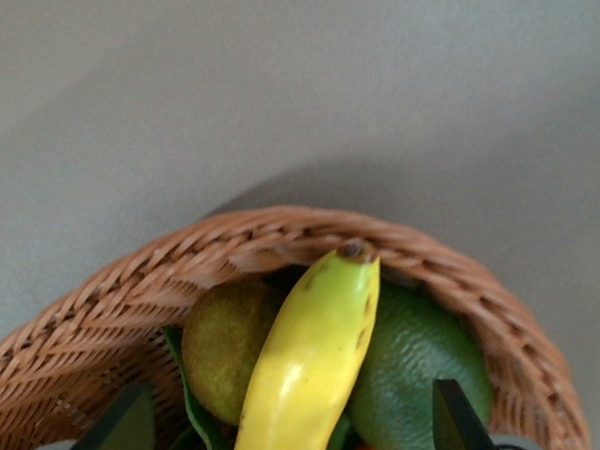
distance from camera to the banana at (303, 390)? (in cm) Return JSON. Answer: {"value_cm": 17.4}
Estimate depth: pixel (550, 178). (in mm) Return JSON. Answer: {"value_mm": 233}
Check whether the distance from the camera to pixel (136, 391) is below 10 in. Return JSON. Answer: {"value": true}
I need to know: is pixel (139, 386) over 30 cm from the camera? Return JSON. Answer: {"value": false}
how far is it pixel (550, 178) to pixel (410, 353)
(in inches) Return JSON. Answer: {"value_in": 4.7}
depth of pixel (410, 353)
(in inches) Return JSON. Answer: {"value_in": 7.4}
